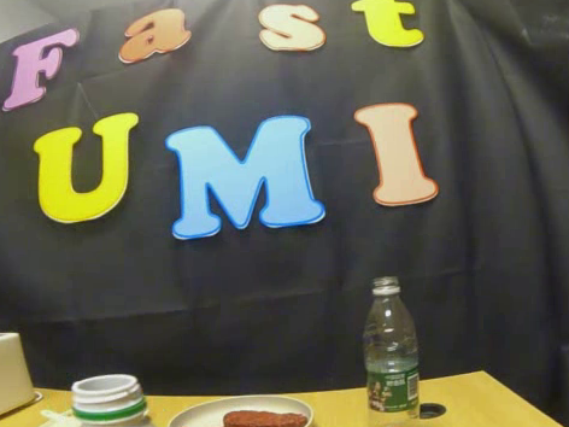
- How distant is the green label at <392, 391> from pixel <107, 286> in metres? Number only.
= 0.724
- Work out how far pixel <273, 198> is from the camera's viewpoint. Give it in metres. Number only.
= 0.891
- Give the 3D distance separating pixel <344, 414> and pixel <300, 196>. Give it in metres. Number only.
= 0.543
- Depth reading at the green label at <392, 391> in metres? Number only.
= 0.379
